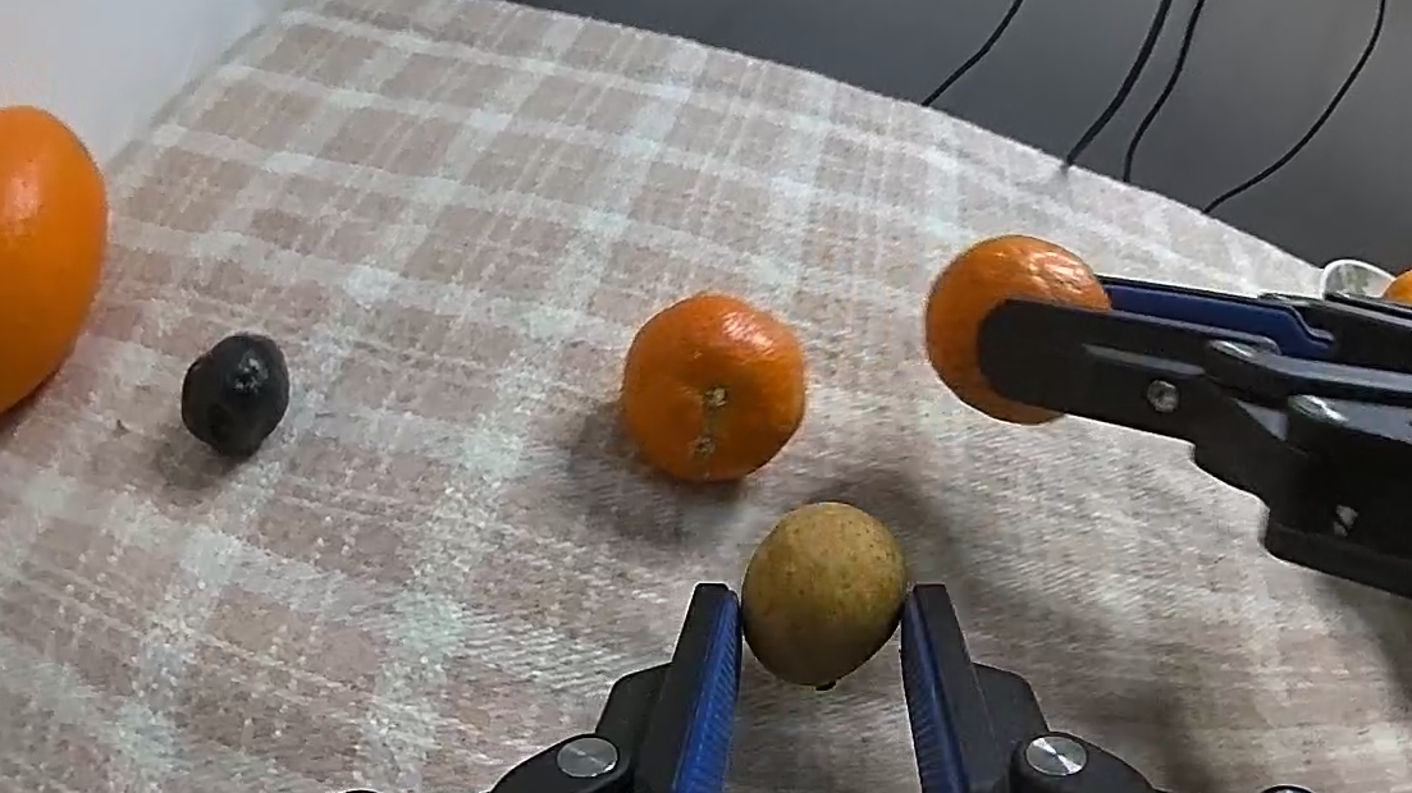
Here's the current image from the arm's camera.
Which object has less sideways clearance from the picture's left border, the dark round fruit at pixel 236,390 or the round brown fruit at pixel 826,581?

the dark round fruit

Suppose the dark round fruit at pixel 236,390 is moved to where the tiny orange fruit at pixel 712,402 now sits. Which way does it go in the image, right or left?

right

